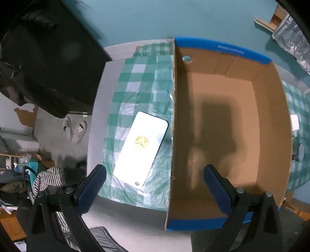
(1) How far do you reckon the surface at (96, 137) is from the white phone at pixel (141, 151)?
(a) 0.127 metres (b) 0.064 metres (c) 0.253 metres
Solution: a
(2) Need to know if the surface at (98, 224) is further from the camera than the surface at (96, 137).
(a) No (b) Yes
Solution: b
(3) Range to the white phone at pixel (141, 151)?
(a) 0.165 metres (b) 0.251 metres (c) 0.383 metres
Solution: b
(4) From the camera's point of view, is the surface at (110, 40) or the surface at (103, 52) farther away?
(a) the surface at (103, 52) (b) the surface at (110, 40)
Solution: a
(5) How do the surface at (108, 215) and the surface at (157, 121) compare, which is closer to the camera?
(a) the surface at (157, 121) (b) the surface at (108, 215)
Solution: a
